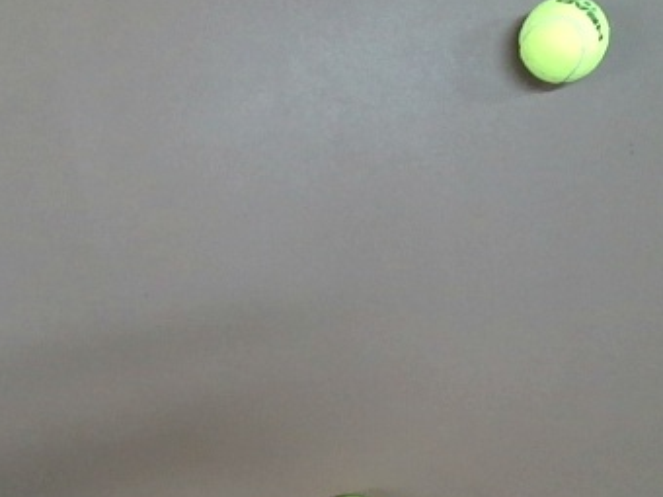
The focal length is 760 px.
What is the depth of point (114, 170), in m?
0.65
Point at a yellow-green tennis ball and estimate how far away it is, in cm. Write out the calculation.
Pixel: (564, 38)
Edge pixels: (519, 38), (609, 38)
Size in pixels = 609 − 519 = 90 px
Real size ≈ 6.6 cm
Depth = focal length × real size / size in pixels = 760 × 6.6 / 90 = 55.7 cm
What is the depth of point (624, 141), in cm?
63.5
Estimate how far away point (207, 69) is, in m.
0.63
